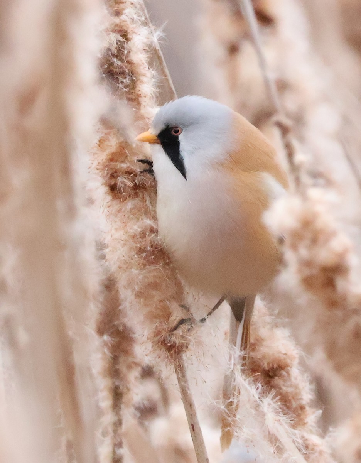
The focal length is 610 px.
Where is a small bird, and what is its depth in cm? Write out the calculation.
Position in the image: (215, 201)
Endpoints: (191, 95), (247, 353)
Span in pixels = √((247 - 191)² + (353 - 95)²) = 264 px
Actual span ≈ 9.3 cm
Distance = focal length × actual span / span in pixels = 610 × 9.3 / 264 = 21.5 cm
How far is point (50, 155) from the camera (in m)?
0.173
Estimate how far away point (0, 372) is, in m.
0.198
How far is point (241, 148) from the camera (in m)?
0.222
